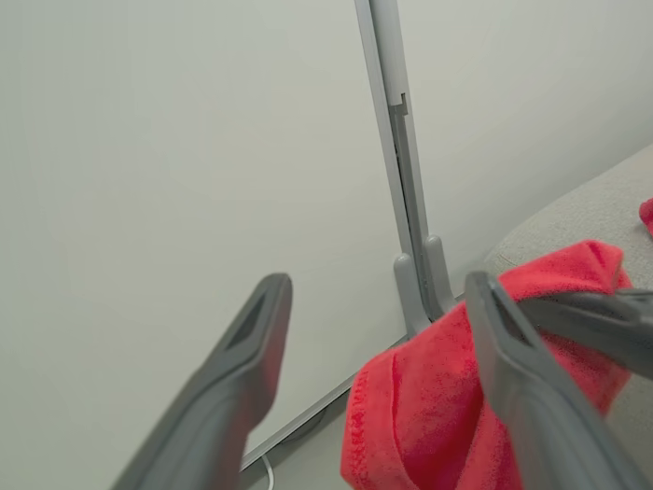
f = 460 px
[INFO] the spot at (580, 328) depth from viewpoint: 104 millimeters
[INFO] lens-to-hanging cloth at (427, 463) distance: 117 millimeters
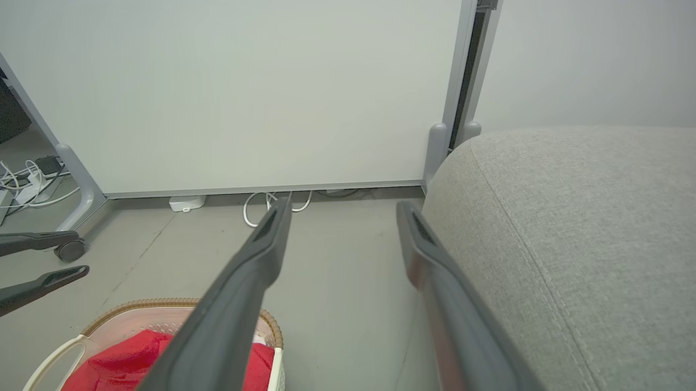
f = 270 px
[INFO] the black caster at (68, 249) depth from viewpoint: 650 millimeters
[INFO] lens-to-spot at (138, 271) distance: 634 millimeters
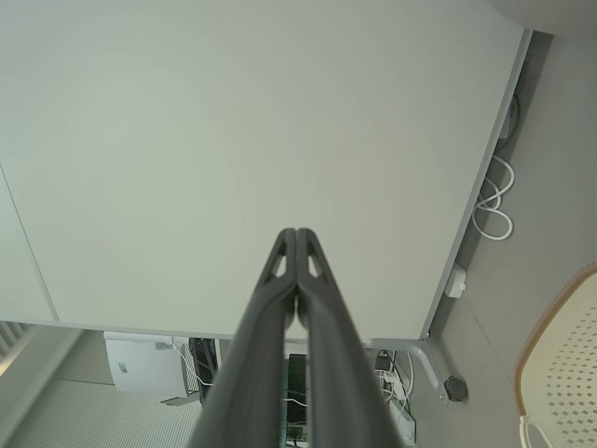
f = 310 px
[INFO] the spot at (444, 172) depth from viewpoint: 721 millimeters
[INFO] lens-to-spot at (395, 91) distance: 637 millimeters
